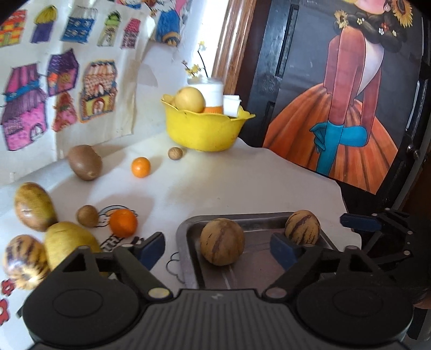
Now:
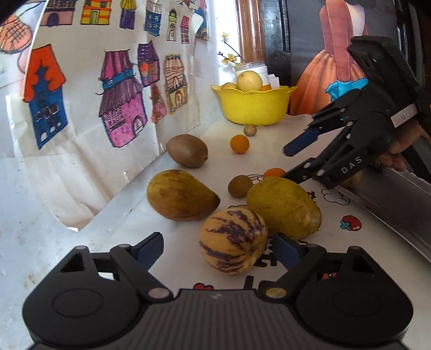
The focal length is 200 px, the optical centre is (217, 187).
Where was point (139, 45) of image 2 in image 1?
[51, 56]
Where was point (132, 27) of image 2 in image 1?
[46, 40]
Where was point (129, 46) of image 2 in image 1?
[40, 58]
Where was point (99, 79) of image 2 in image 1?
[1, 93]
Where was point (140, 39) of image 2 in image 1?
[53, 50]
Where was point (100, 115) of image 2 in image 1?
[1, 123]
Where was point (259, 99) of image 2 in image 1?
[192, 121]
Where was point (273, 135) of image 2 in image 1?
[196, 165]
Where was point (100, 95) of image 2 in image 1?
[2, 107]
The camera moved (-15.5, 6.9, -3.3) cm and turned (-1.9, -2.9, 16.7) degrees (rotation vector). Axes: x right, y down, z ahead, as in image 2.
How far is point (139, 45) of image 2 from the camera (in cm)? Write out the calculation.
Match in image 1: (51, 56)
Lens distortion: too large to triangulate
Depth ≈ 19.1 cm
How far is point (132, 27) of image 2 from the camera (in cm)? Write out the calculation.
Match in image 1: (46, 40)
Lens distortion: too large to triangulate
Depth ≈ 16.6 cm
